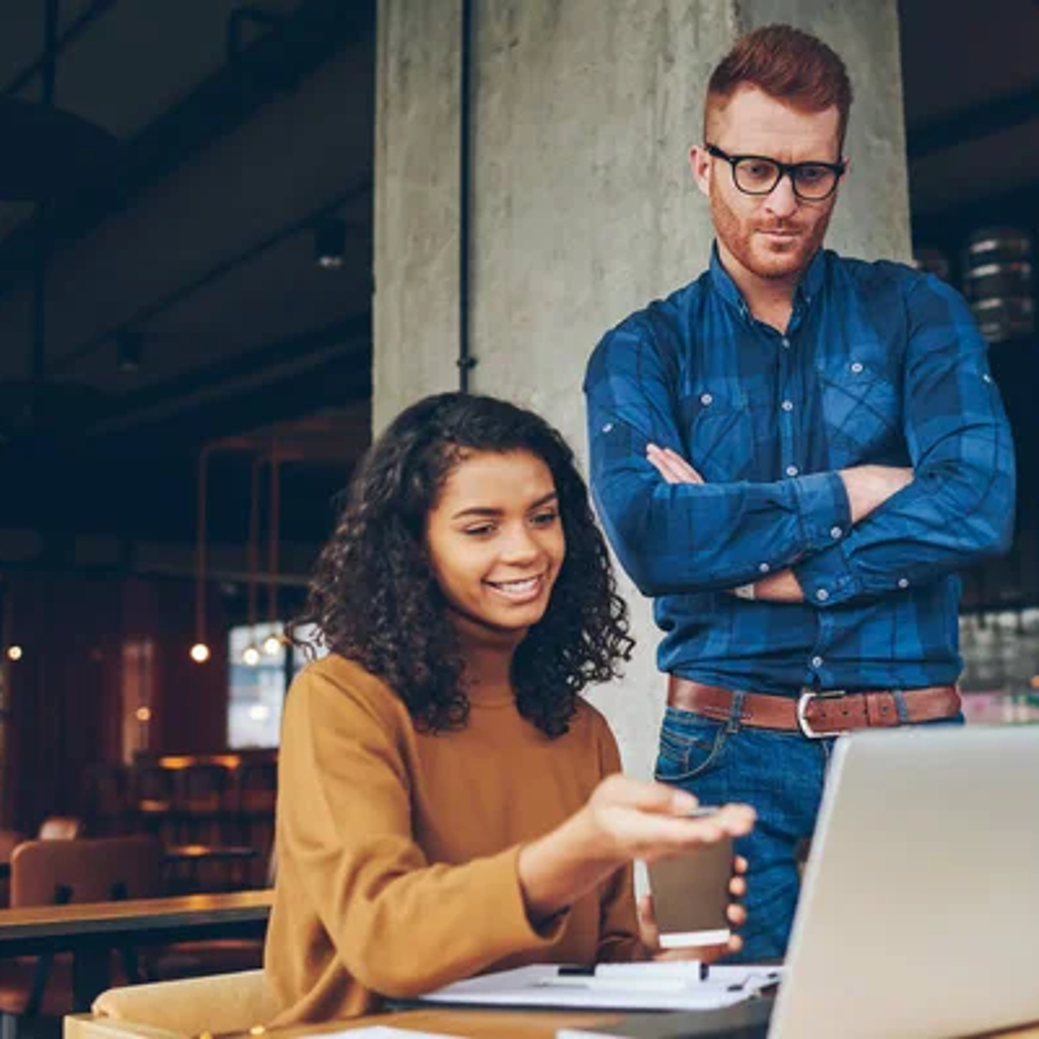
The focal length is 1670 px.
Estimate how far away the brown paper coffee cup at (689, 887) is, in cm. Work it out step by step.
Edges: (692, 847), (692, 948)
Physical span: about 8.4 cm
Span in pixels = 948 - 847 = 101 px
Distance from the camera = focal length * physical span / span in pixels = 1670 * 8.4 / 101 = 138.9 cm
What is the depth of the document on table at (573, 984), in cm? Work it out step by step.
Edges: (444, 987), (769, 987)
Physical span: about 26.1 cm
Span in pixels = 769 - 444 = 325 px
Distance from the camera = focal length * physical span / span in pixels = 1670 * 26.1 / 325 = 134.1 cm
